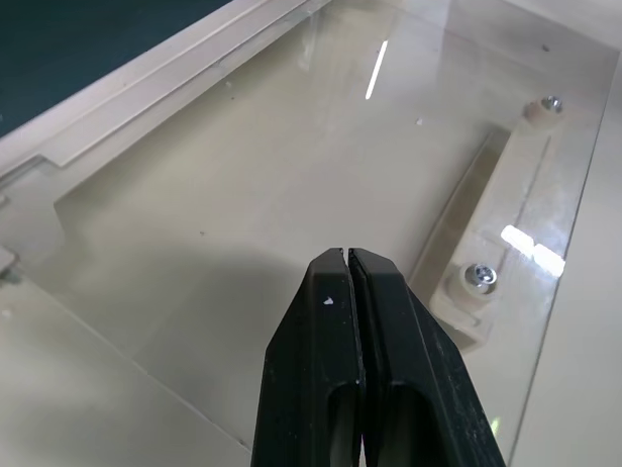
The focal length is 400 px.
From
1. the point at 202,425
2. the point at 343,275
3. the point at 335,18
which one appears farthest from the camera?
the point at 335,18

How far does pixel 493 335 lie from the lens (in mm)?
137

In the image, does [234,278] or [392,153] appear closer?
[234,278]

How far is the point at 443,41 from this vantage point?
23.7cm

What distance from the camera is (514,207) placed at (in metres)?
0.149

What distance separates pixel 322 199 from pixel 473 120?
9.8 cm

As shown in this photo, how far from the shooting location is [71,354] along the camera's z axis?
0.116 meters

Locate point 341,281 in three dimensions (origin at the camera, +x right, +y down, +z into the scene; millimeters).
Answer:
(6, 9, 75)

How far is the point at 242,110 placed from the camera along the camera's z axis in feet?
0.594

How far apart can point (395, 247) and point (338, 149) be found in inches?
2.09

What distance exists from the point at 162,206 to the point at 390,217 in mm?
88

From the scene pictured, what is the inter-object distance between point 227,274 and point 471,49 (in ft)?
0.667

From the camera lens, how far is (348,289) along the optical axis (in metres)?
0.074

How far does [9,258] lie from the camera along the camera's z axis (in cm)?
10.3

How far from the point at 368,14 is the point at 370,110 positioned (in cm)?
8.8

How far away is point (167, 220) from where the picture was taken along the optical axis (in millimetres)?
145

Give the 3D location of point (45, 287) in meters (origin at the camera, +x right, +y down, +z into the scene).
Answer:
(-0.084, 0.017, 0.125)

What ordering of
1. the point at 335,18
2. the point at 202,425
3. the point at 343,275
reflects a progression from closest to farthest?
the point at 343,275
the point at 202,425
the point at 335,18

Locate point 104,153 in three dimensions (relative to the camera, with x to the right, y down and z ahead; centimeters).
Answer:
(-6.3, -2.4, 12.0)

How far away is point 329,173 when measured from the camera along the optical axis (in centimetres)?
16.9

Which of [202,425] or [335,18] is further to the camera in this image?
[335,18]

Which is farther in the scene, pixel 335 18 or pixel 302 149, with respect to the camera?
pixel 335 18
